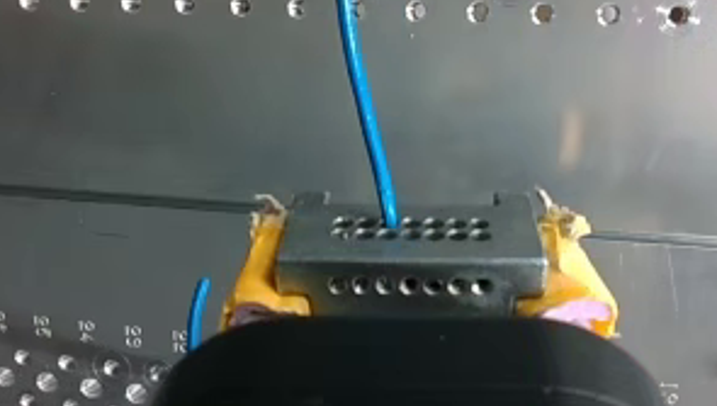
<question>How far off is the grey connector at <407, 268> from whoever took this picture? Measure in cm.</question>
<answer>11.4 centimeters</answer>
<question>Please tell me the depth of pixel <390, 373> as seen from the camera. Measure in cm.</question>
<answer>7.9 centimeters</answer>
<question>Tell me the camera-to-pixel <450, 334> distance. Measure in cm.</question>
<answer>8.4 centimeters</answer>
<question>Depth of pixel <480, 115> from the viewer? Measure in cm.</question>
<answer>23.7 centimeters</answer>
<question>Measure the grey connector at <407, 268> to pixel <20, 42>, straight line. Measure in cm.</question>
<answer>21.5 centimeters</answer>
